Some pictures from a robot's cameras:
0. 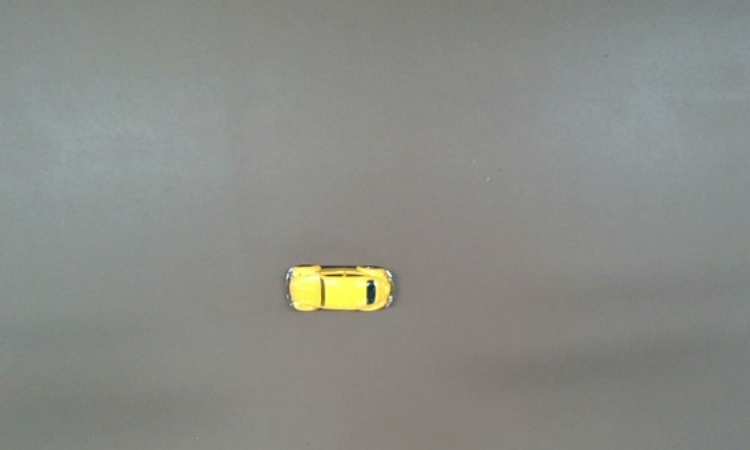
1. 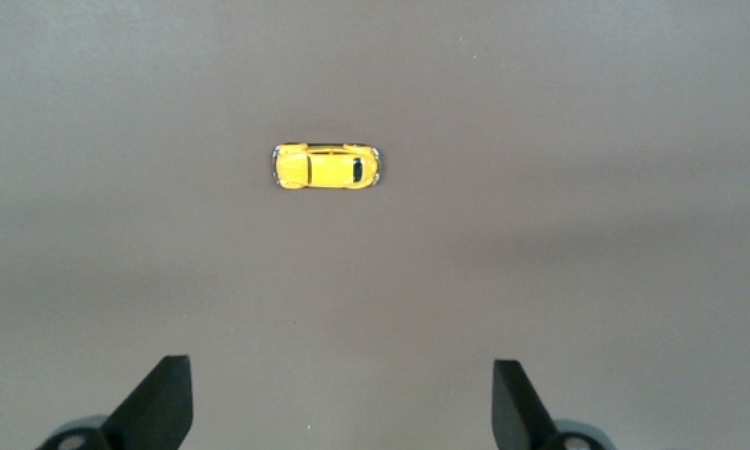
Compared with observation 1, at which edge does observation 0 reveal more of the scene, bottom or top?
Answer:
top
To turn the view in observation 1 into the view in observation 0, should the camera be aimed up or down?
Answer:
up
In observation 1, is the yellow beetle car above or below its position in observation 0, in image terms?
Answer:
above
